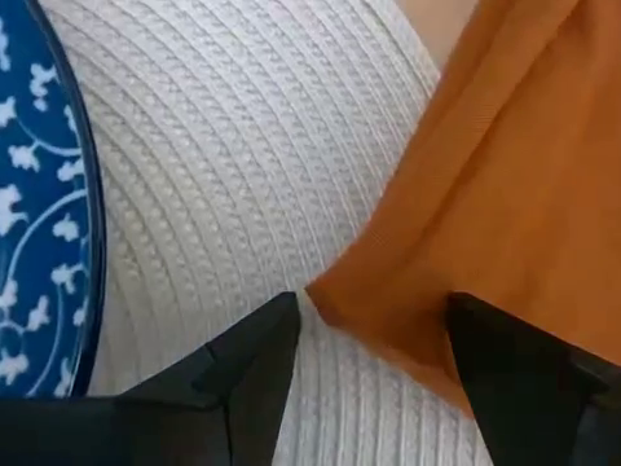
Along the viewing direction, how far away is the spot at (x=20, y=79)?
The depth at the spot at (x=20, y=79) is 0.088 m.

How far away from the viewer does the spot at (x=502, y=218) sit?
The depth at the spot at (x=502, y=218) is 0.118 m.

The spot at (x=188, y=158) is how far from the camera?
By my estimate, the spot at (x=188, y=158) is 0.106 m from the camera.

Do you think the spot at (x=154, y=33) or the spot at (x=71, y=232) is closer to the camera?
Between the spot at (x=154, y=33) and the spot at (x=71, y=232), the lens is nearest to the spot at (x=71, y=232).

Say how far the spot at (x=201, y=171) is from the spot at (x=154, y=33).
Straight-line distance, the spot at (x=201, y=171) to the spot at (x=154, y=33): 0.038 m.

